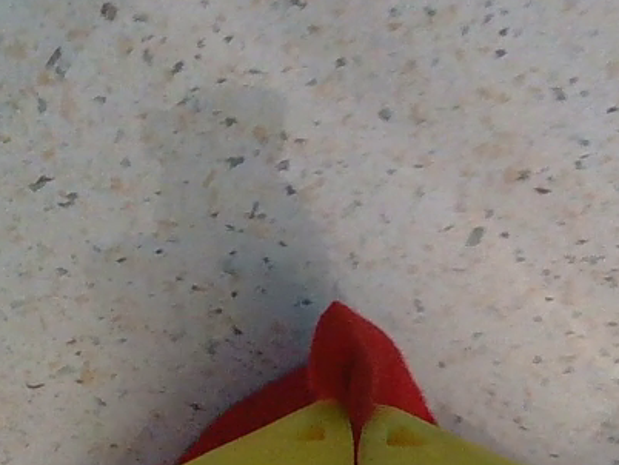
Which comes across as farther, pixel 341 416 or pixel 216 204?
pixel 216 204

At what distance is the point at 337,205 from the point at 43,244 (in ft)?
0.214

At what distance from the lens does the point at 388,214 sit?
5.66 inches

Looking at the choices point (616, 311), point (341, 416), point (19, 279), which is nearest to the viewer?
point (341, 416)

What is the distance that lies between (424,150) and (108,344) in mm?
86

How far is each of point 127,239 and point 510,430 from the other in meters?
0.109

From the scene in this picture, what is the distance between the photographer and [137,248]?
13.6 centimetres

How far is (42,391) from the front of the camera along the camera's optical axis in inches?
5.42

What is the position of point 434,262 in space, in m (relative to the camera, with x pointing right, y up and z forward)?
(0.031, -0.007, 0.147)

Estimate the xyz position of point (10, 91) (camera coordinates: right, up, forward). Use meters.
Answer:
(-0.062, 0.029, 0.128)

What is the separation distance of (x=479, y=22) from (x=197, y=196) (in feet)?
0.257

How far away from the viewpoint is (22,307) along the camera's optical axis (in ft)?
0.441

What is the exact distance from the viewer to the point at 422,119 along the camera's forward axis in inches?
5.58

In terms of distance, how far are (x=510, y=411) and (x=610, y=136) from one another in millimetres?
77

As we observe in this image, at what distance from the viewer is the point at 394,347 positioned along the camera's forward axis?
148 mm

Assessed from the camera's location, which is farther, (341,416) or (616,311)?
(616,311)

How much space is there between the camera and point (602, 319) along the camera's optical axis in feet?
0.516

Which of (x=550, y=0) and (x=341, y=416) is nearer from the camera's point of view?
(x=341, y=416)

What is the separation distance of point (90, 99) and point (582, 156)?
0.391 ft

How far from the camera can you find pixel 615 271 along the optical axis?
0.156 m

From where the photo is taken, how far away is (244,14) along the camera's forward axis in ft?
0.434

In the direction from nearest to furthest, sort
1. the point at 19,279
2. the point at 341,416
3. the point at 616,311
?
1. the point at 341,416
2. the point at 19,279
3. the point at 616,311

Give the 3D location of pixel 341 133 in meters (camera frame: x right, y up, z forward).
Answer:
(0.007, 0.023, 0.139)
